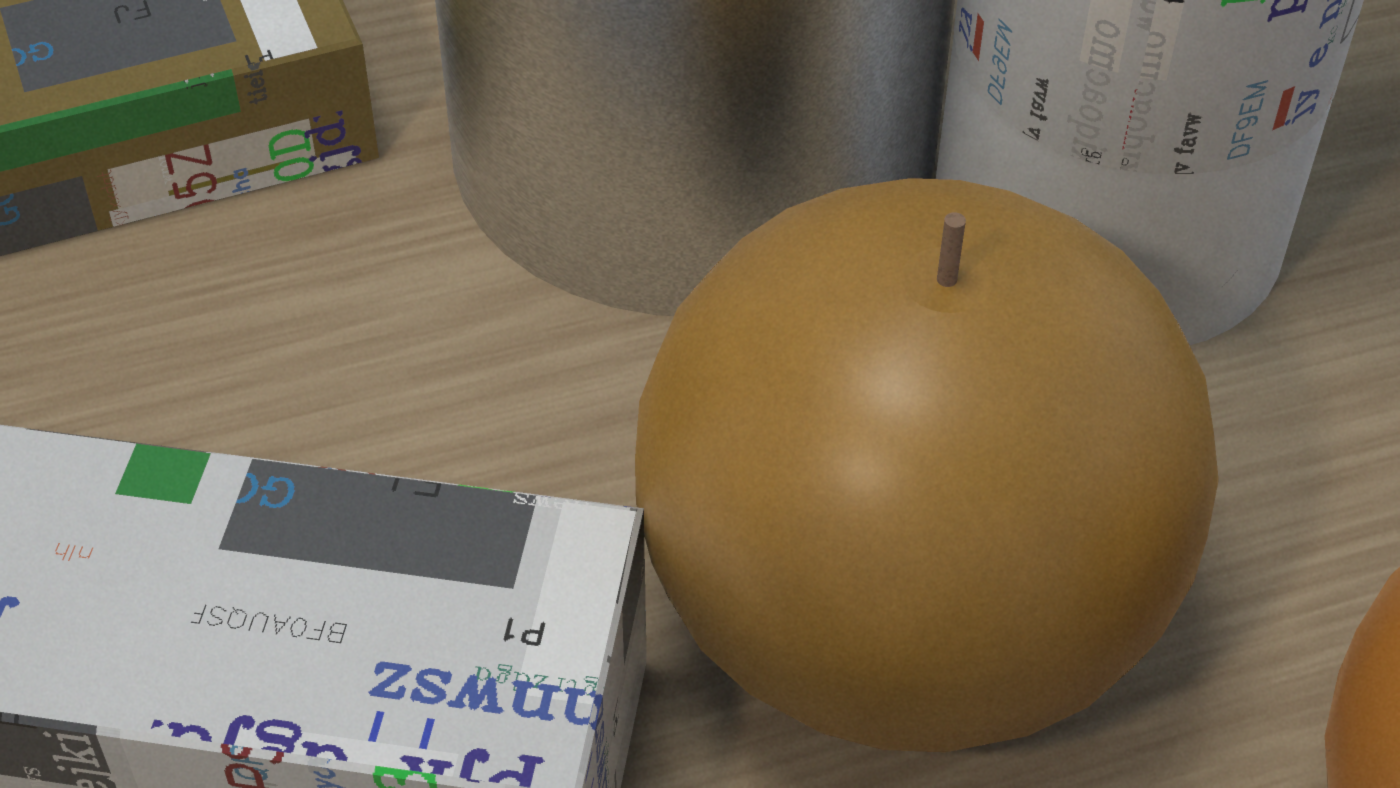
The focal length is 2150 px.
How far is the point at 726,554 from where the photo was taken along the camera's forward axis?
263 mm

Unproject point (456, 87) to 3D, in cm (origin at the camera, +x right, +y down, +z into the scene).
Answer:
(-3.9, -5.0, 34.8)

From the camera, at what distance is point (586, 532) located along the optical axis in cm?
27.8

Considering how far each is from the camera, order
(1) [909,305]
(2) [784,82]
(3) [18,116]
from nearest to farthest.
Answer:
(1) [909,305] → (2) [784,82] → (3) [18,116]

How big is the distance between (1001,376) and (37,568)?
0.12 metres

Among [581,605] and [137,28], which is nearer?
[581,605]

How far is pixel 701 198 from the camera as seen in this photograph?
333mm

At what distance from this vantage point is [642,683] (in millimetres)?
307

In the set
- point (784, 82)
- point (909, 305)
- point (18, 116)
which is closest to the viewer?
point (909, 305)

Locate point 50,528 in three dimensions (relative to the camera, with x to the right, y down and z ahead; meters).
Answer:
(-0.084, 0.017, 0.278)

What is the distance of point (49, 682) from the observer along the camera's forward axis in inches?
10.33

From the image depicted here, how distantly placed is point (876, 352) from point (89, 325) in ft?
0.51

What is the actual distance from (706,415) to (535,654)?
0.119 ft

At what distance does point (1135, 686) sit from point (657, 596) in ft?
0.23

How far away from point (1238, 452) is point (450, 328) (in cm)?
12.7

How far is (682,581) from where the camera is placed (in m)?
0.27

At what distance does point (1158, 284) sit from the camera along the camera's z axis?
337 millimetres

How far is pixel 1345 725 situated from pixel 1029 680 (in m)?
0.04

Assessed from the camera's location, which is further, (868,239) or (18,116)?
(18,116)

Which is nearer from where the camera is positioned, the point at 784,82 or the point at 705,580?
the point at 705,580

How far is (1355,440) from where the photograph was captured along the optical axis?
0.34 meters

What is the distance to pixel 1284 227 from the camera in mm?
343

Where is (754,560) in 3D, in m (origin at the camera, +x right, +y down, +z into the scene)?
(0.007, 0.020, 0.260)
